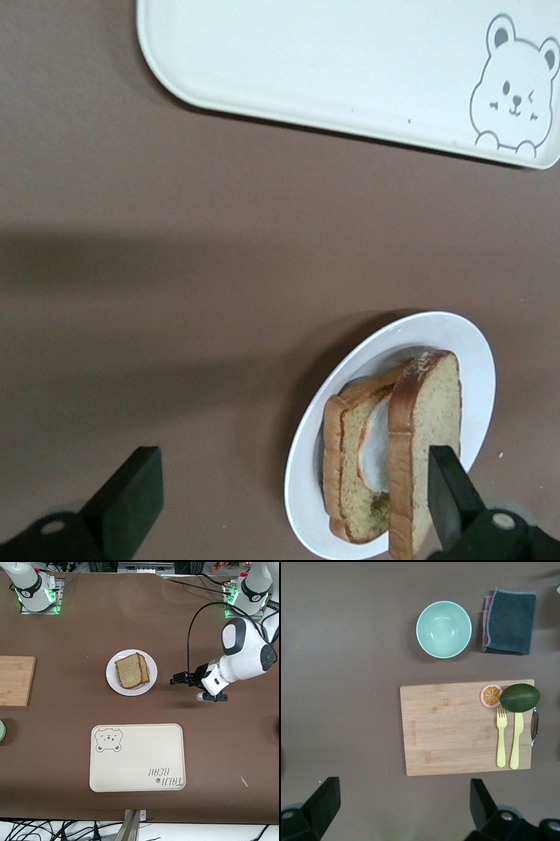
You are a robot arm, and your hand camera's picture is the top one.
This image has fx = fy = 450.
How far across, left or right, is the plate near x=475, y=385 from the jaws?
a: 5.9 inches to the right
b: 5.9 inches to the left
a
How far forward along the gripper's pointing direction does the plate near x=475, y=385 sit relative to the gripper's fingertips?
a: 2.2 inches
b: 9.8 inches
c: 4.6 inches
b
